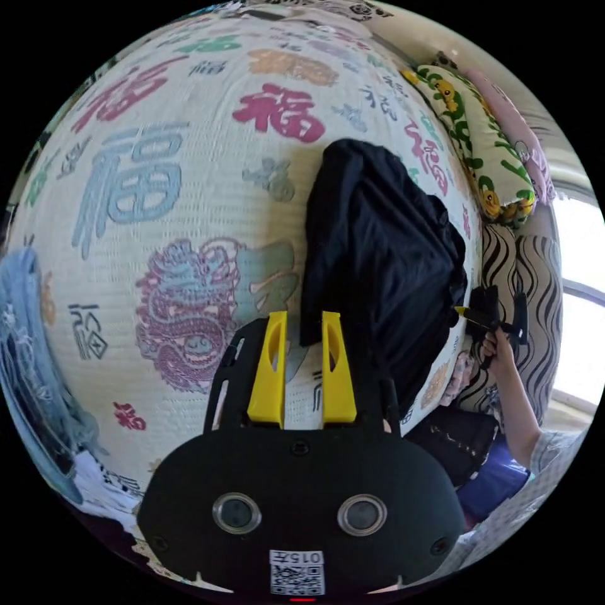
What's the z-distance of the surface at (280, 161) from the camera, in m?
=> 0.167 m.
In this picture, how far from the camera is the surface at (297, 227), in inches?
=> 7.5 in.
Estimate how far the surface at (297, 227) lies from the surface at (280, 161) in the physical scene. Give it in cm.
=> 8.8 cm.
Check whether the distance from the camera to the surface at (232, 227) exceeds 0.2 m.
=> No.
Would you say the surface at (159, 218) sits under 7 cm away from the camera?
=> No.
